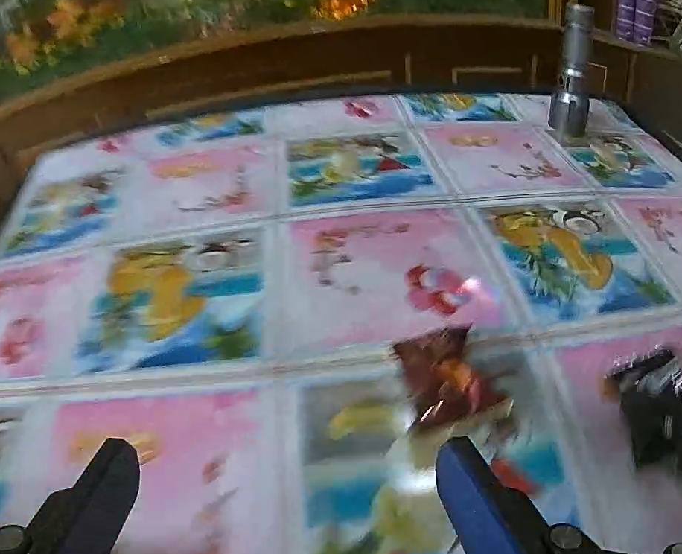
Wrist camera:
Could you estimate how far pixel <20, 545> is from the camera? 2.2 in.
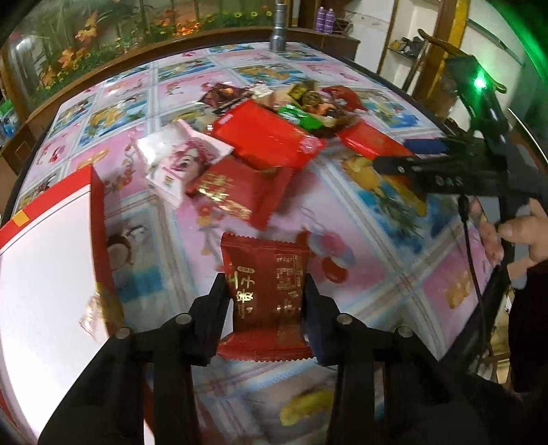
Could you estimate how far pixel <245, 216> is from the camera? 5.4 in.
